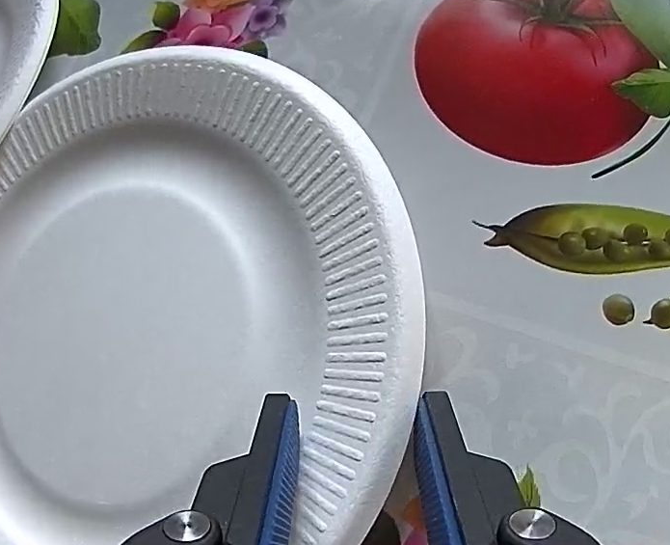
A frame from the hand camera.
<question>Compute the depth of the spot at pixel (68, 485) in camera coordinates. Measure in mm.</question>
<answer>145 mm</answer>
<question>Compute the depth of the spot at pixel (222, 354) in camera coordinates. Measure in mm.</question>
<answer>146 mm</answer>
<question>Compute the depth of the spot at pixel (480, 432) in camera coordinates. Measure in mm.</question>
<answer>126 mm</answer>
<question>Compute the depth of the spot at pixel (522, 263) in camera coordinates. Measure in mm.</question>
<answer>135 mm</answer>
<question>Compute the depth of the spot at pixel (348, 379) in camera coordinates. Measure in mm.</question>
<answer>128 mm</answer>
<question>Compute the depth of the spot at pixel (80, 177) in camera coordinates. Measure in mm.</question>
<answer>174 mm</answer>
